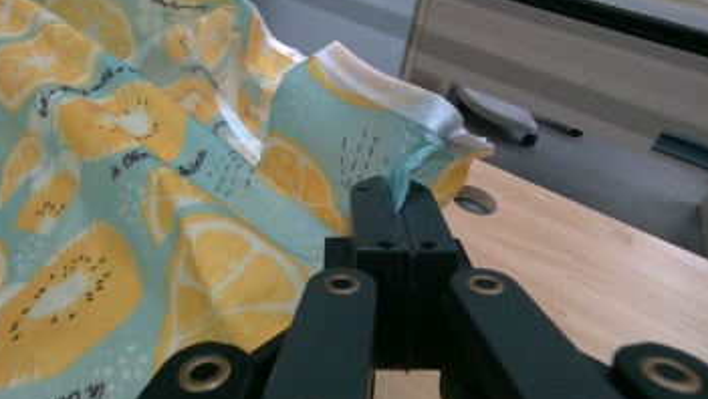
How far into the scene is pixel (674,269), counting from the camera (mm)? 428 mm
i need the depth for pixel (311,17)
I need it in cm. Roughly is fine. 158 cm
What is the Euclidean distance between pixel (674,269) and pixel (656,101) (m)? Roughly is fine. 0.97 m
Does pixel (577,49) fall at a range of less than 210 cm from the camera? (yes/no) Yes
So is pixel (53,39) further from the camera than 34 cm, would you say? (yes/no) No
